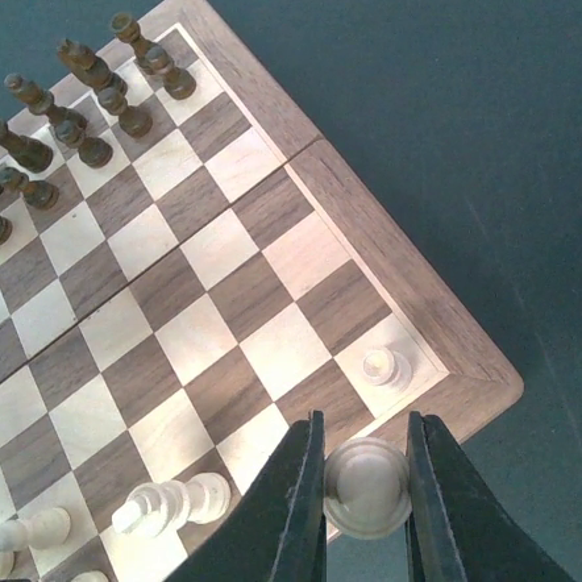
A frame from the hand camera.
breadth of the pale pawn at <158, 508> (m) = 0.016
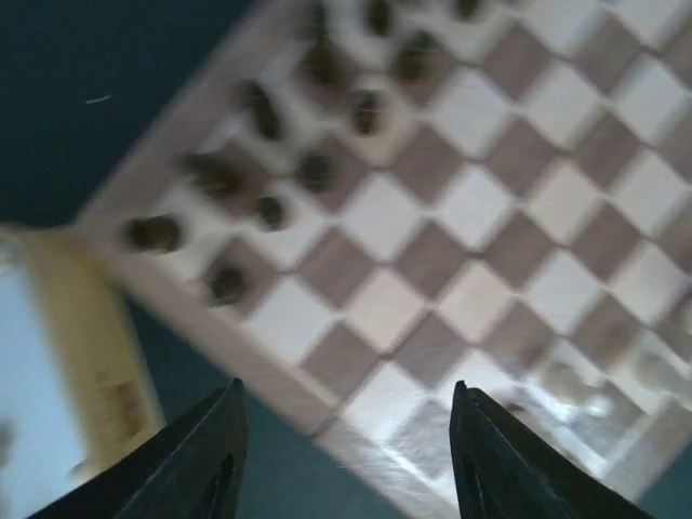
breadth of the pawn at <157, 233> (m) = 0.013
